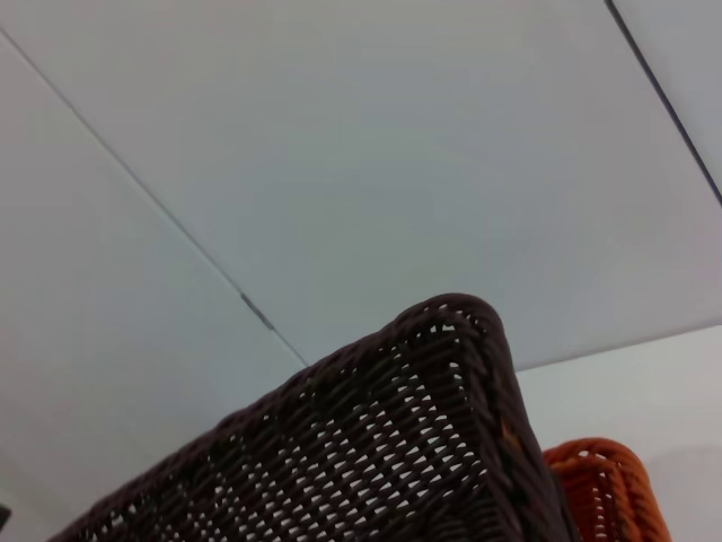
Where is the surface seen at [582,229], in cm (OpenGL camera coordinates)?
(14.1, 2.8, -45.2)

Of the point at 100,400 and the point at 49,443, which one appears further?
the point at 49,443

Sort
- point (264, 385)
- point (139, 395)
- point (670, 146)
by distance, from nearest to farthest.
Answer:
point (670, 146) → point (264, 385) → point (139, 395)

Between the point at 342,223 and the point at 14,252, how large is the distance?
40.4cm

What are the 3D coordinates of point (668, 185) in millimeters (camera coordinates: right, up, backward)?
(179, 52, -411)

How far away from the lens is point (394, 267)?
53.7 cm

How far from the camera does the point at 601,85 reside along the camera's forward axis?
0.390 metres

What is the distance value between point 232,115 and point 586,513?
35.6 cm

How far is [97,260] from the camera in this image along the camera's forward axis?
2.236 ft

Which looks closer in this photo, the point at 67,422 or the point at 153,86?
the point at 153,86

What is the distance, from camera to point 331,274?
1.872 feet

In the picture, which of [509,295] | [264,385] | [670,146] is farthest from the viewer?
[264,385]

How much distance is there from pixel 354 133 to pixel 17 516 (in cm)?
114.3

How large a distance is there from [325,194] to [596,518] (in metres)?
0.301

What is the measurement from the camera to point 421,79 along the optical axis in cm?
43.0

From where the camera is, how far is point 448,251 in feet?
1.660

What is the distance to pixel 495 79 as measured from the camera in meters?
0.411

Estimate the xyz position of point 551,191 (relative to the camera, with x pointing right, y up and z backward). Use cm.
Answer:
(11.8, 5.2, -44.3)

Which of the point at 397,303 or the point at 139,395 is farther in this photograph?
the point at 139,395

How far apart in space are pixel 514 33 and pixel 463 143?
0.260 feet

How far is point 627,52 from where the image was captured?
374 mm

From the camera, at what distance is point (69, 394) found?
2.910 ft

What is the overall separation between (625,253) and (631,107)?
0.102m
